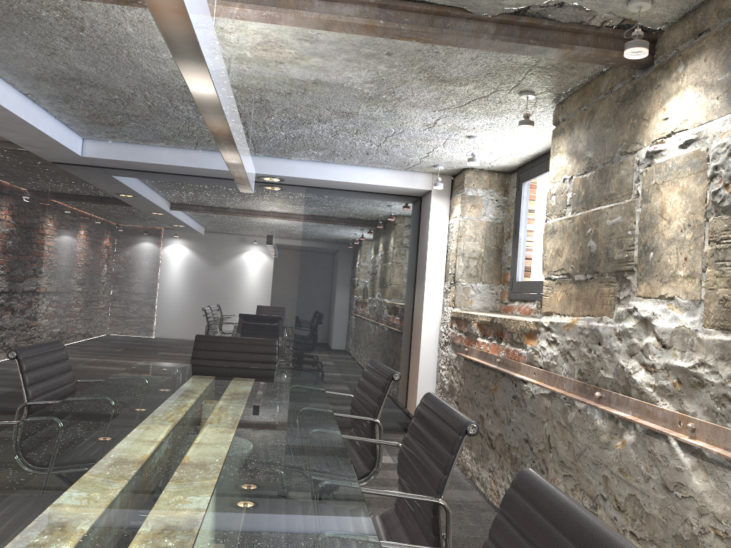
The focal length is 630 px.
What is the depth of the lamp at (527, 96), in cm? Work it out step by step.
Edges: (527, 89), (526, 133)
Actual size ≈ 20.7 cm
Size in pixels = √((527 − 526)² + (133 − 89)²) = 44 px
Distance from the camera = focal length × actual size ÷ size in pixels = 630 × 20.7 ÷ 44 = 296.4 cm
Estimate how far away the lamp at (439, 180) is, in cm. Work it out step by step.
Edges: (438, 164), (438, 189)
Actual size ≈ 19.0 cm
Size in pixels = 189 − 164 = 25 px
Distance from the camera = focal length × actual size ÷ size in pixels = 630 × 19.0 ÷ 25 = 478.8 cm
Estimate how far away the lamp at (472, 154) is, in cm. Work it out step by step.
Edges: (472, 134), (472, 166)
Actual size ≈ 19.6 cm
Size in pixels = 166 − 134 = 32 px
Distance from the camera = focal length × actual size ÷ size in pixels = 630 × 19.6 ÷ 32 = 385.9 cm
